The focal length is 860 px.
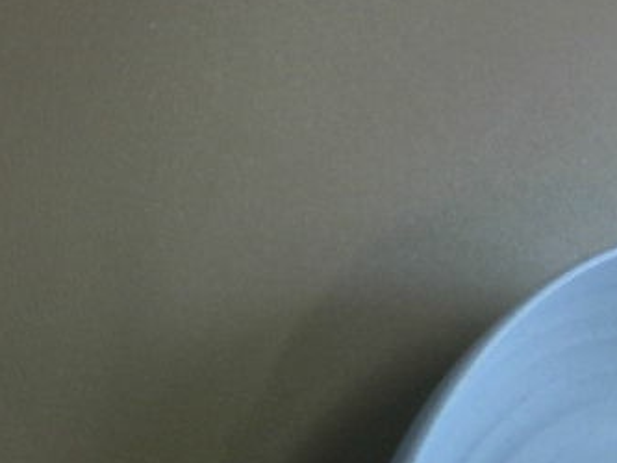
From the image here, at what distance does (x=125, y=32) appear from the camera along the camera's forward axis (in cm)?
18.0

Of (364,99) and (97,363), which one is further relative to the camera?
(364,99)

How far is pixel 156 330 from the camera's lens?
0.555 ft

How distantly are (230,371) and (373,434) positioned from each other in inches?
1.46

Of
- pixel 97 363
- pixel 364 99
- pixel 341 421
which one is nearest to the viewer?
pixel 97 363

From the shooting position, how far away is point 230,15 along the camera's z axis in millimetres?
194

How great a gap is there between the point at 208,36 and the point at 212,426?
0.083 m

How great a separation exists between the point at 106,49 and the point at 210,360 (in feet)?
0.218

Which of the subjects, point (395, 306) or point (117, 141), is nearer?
point (117, 141)

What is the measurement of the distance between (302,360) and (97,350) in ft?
0.149

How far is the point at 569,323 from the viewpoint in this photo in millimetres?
204

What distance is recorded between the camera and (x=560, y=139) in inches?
9.35

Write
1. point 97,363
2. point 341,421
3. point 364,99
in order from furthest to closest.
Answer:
point 364,99 → point 341,421 → point 97,363

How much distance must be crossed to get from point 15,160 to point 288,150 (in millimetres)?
60

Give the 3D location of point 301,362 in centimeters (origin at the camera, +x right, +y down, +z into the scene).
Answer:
(-0.2, 2.8, 18.4)

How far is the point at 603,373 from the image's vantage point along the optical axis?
216 mm

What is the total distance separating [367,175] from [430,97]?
2.9 cm

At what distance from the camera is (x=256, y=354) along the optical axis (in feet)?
0.587

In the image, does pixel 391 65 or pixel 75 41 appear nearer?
pixel 75 41

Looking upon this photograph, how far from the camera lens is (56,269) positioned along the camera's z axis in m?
0.162

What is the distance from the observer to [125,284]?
16.8cm

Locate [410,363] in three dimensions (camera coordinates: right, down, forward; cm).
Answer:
(2.3, 3.0, 19.8)

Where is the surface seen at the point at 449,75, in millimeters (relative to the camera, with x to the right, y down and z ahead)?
(35, -38, 222)
